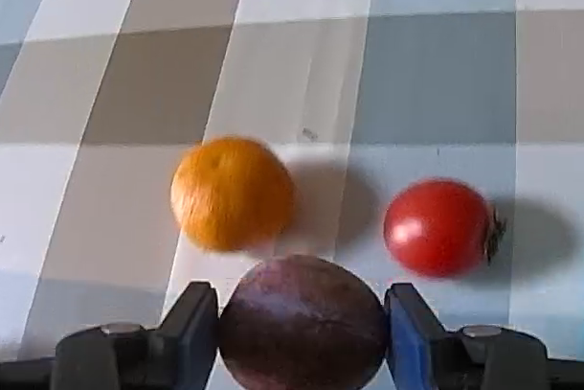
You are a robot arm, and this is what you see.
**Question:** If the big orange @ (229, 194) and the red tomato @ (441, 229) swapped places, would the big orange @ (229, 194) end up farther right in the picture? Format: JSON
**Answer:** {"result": "yes"}

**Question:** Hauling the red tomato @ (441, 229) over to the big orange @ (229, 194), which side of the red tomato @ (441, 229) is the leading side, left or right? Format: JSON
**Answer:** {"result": "left"}

